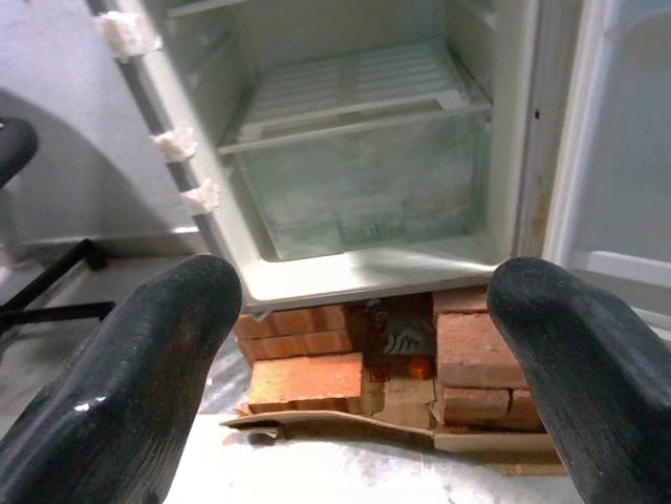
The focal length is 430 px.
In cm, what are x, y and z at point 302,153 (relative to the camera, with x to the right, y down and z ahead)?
(-5.1, -14.1, 61.2)

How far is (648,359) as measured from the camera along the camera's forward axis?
0.059 m

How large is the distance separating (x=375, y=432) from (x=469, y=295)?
0.934 feet

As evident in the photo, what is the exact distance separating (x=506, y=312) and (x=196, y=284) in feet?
0.212

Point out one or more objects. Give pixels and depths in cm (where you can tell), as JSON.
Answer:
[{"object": "bricks", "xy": [315, 369], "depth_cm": 78.0}, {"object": "clear bottom drawer", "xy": [362, 188]}]

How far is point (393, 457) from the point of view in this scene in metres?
0.704

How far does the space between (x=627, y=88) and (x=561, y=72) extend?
0.282 ft

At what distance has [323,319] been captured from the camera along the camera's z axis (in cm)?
74.2

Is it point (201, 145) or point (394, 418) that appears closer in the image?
point (201, 145)

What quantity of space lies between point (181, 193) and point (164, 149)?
0.208 feet

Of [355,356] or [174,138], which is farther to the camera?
[355,356]

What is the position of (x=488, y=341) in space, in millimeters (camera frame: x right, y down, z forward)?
(216, 129, 612)

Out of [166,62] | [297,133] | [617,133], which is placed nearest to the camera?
[617,133]

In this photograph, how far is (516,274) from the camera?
3.56 inches

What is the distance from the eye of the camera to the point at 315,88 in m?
0.654

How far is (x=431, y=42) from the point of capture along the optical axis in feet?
2.344

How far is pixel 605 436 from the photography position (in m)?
0.064

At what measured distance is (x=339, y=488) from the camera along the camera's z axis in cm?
68.2
